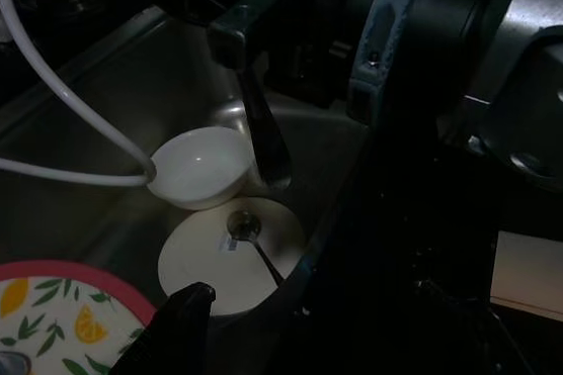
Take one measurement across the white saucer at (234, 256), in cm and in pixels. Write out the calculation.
Actual size: about 17.7 cm
Opposite edges: (160, 283), (303, 232)
Size in the image = sqrt((303 - 160)^2 + (283 - 232)^2) = 152 px
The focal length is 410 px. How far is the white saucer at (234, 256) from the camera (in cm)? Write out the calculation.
Depth = focal length * actual size / size in the image = 410 * 17.7 / 152 = 47.7 cm
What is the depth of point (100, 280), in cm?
18.6
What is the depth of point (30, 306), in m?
0.185
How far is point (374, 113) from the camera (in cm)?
13.8
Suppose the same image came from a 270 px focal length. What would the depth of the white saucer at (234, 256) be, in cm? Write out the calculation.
Depth = focal length * actual size / size in the image = 270 * 17.7 / 152 = 31.4 cm
